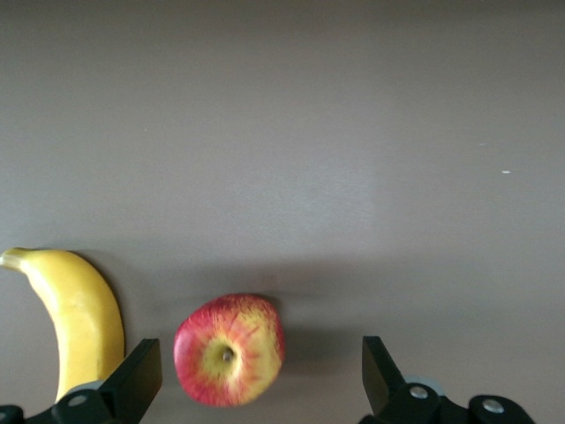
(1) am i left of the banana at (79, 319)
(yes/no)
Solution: No.
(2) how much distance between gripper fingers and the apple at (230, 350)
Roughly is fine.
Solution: My estimate: 63 millimetres.
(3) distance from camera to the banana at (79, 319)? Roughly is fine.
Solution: Roughly 238 millimetres.
